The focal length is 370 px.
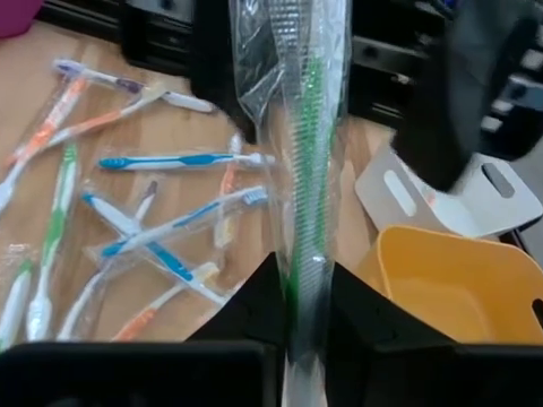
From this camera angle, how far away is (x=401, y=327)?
2.51 inches

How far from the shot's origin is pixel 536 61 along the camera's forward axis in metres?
0.144

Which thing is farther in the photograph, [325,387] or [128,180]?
[128,180]

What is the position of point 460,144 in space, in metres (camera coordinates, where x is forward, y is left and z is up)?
(0.090, -0.046, 0.014)

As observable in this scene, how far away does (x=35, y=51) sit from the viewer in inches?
15.68

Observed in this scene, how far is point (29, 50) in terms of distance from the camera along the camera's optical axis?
1.299 ft

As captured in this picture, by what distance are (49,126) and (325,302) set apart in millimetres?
349

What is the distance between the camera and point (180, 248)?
1.032 ft

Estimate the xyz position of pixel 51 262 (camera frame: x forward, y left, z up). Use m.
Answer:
(0.267, 0.163, -0.044)

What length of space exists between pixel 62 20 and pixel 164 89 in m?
0.153

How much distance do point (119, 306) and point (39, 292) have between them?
0.181ft

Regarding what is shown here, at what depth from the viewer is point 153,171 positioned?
36.2 centimetres

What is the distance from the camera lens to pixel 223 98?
0.468 ft

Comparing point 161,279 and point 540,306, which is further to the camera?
point 540,306

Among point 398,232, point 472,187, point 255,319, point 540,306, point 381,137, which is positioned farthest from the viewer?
point 381,137

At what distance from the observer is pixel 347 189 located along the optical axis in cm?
46.2

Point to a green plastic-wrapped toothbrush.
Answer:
(304, 135)

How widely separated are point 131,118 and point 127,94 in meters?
0.036
